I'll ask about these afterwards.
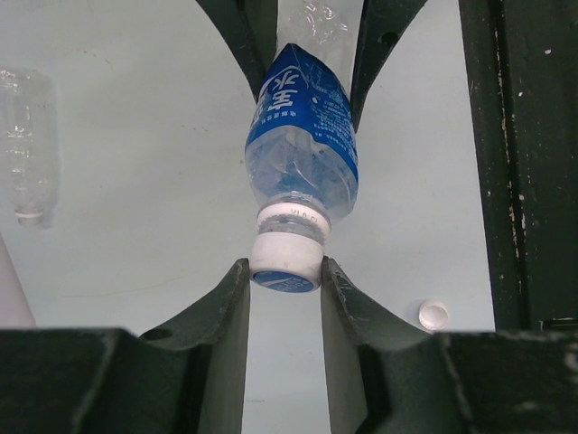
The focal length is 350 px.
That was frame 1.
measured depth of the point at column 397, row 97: 0.350 m
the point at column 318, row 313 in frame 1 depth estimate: 0.088 m
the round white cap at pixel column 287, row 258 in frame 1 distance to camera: 0.133 m
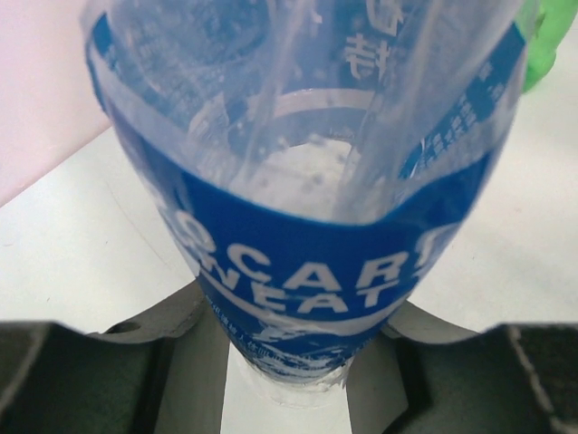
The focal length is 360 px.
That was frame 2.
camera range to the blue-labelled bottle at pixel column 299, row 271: 0.041 m
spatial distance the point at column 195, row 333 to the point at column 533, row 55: 0.418 m
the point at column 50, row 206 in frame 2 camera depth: 0.484 m
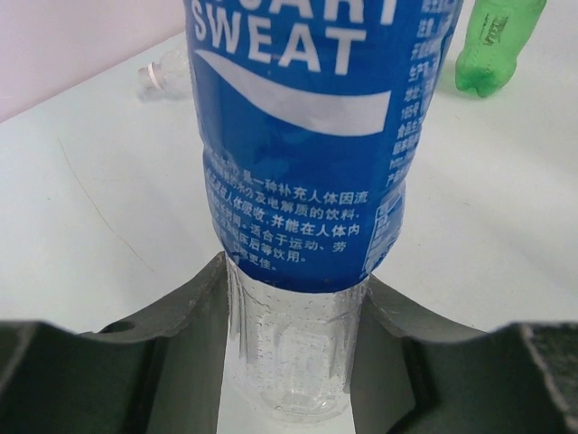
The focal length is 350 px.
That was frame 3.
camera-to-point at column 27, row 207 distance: 0.393 m
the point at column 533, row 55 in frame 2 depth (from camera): 0.347 m
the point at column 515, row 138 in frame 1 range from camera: 0.327 m
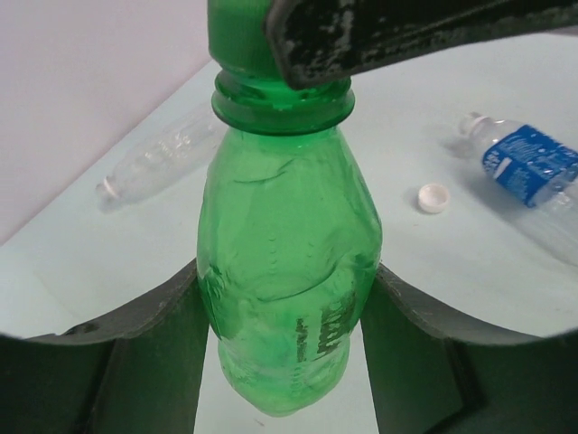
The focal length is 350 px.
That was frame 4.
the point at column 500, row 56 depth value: 0.497 m
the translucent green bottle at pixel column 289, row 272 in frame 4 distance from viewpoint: 0.092 m
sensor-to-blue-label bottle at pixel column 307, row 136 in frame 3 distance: 0.063 m
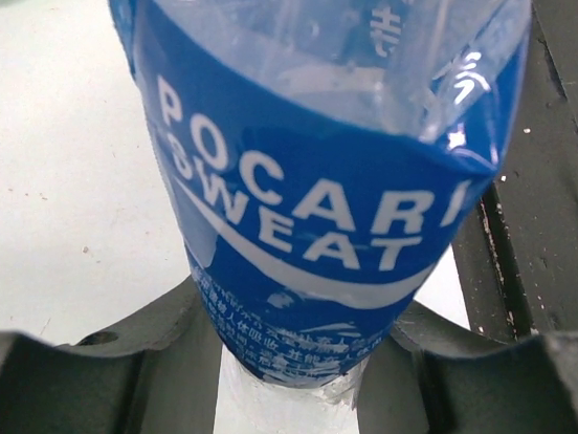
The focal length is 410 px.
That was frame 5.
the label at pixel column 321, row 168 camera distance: 0.046 m
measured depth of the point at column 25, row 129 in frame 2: 0.474 m
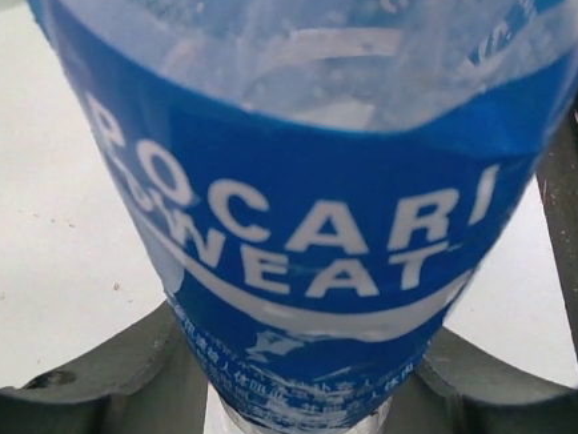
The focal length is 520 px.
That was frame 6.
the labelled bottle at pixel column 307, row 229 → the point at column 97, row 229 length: 0.312 m
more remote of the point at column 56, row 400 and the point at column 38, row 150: The point at column 38, row 150
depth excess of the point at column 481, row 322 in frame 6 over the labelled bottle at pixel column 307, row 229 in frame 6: 0.205 m
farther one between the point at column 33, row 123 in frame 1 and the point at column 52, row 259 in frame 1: The point at column 52, row 259 in frame 1
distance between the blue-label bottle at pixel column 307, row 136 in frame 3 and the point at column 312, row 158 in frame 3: 0.004 m
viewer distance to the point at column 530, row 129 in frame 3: 0.370 m
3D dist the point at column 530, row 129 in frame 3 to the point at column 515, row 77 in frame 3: 0.087 m
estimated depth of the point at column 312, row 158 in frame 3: 0.065 m
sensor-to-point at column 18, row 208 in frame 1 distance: 0.486 m
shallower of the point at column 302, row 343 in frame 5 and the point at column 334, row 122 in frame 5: The point at column 334, row 122 in frame 5
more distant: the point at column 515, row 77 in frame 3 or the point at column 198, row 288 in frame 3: The point at column 515, row 77 in frame 3
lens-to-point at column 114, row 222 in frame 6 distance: 0.335 m
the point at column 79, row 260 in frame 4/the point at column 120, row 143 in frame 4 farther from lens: The point at column 120, row 143 in frame 4
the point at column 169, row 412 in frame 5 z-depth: 0.076 m
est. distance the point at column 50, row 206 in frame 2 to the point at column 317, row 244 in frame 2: 0.556 m
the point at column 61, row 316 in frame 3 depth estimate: 0.316 m
